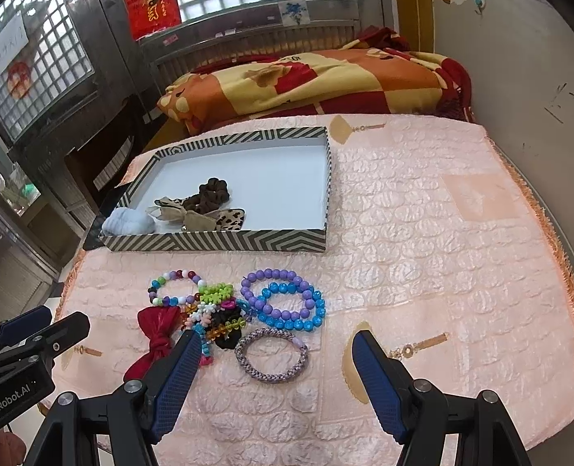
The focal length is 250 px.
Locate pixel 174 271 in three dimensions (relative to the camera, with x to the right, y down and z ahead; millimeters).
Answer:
(-133, 43, 277)

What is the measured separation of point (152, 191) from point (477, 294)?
1.659 feet

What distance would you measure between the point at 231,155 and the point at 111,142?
1.298 ft

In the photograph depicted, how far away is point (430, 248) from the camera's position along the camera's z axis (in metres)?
0.258

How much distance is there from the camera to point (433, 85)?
0.379 metres

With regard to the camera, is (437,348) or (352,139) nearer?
(437,348)

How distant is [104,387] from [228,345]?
0.168m

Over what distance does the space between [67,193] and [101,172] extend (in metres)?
0.725

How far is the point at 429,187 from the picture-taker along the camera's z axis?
0.322m

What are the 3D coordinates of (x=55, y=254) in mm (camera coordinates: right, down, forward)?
(-1905, 95, 1446)

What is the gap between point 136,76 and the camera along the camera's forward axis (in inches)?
23.43

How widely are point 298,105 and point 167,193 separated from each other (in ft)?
0.978

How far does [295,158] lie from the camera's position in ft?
1.292

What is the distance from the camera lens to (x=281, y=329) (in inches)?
8.64

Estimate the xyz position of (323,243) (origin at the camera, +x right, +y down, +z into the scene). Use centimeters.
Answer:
(3.7, 1.0, 25.8)

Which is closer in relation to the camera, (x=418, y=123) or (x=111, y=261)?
(x=111, y=261)

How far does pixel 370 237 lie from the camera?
0.277m

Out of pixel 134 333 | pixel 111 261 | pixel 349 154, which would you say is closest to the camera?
pixel 134 333

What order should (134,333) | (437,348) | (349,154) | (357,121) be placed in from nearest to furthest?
1. (437,348)
2. (134,333)
3. (349,154)
4. (357,121)

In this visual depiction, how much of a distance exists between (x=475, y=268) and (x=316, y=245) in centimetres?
19.0

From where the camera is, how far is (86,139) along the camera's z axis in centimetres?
72.1

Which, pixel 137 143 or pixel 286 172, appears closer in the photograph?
pixel 286 172

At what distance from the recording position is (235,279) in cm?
26.5
